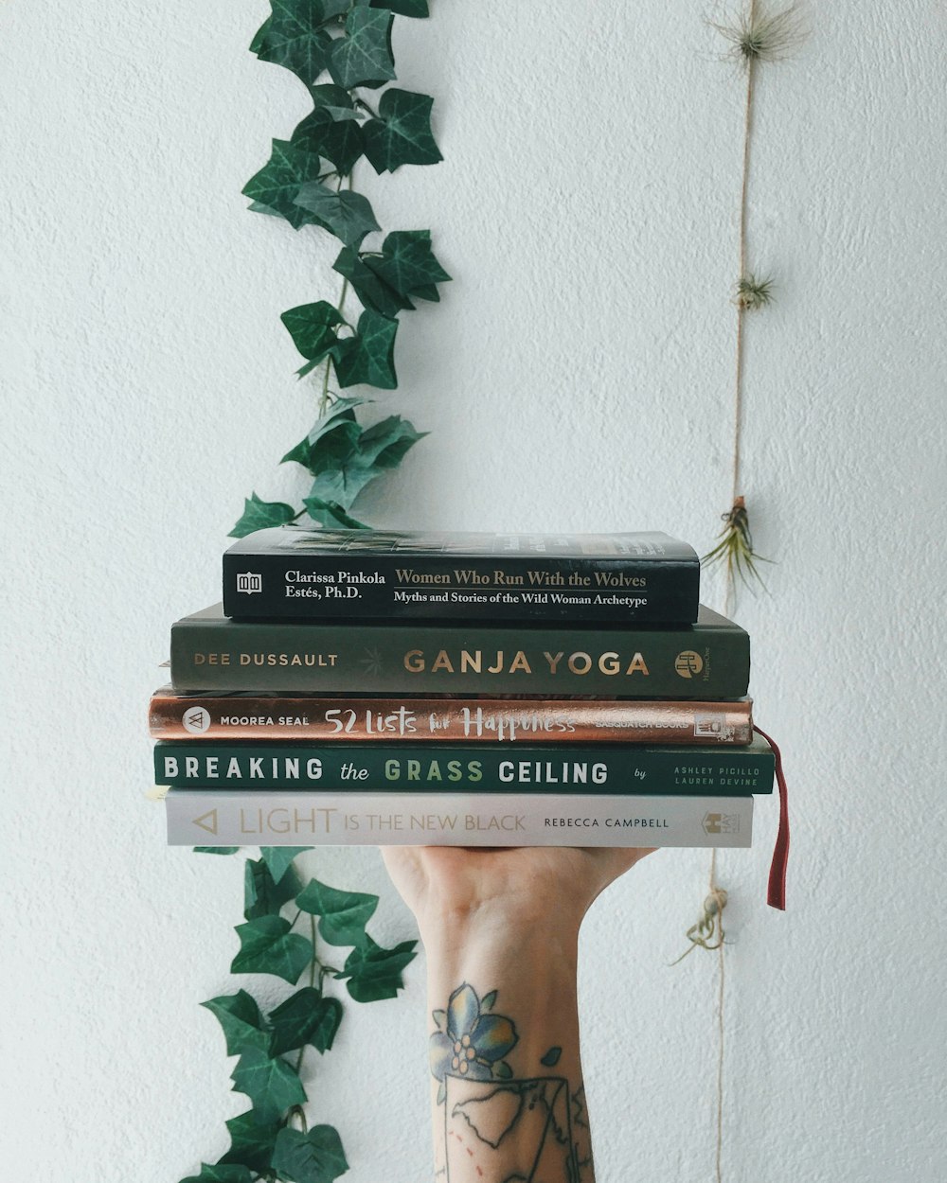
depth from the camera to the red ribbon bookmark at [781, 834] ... 47.4 cm
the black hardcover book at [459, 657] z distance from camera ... 44.8 cm
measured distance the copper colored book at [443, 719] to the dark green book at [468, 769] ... 2.0 cm
